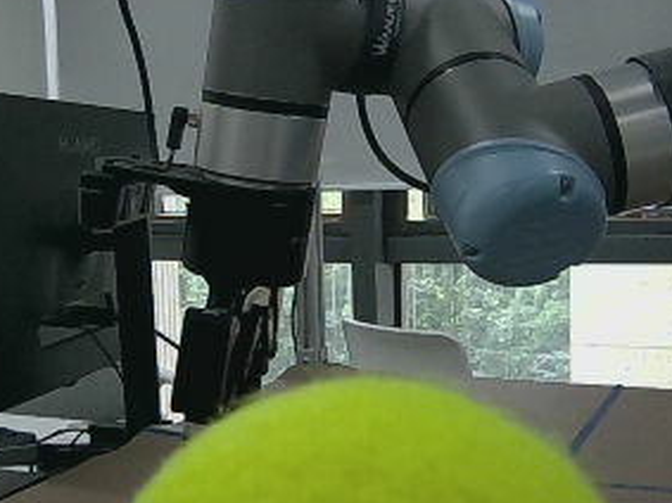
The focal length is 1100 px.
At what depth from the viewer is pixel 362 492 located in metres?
0.153

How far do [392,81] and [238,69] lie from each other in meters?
0.086

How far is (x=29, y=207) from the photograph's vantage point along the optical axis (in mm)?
1113

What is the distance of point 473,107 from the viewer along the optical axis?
558 millimetres

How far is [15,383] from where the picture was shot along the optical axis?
1.097 metres

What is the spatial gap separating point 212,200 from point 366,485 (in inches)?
18.41

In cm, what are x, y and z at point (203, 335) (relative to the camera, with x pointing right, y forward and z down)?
(-7.2, 59.3, 4.6)

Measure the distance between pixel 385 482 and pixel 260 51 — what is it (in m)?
0.460

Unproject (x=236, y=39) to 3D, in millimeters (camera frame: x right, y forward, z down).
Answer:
(-54, 594, -115)

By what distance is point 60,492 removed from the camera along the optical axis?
2.945 feet

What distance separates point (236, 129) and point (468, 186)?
5.51 inches

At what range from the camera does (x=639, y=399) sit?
3.957 feet

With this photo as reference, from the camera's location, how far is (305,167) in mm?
619

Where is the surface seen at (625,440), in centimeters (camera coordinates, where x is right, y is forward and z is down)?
(27.0, 105.3, 17.7)

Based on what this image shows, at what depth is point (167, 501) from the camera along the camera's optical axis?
16.2cm

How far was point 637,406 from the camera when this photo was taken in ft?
3.877

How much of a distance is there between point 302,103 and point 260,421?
0.451 m
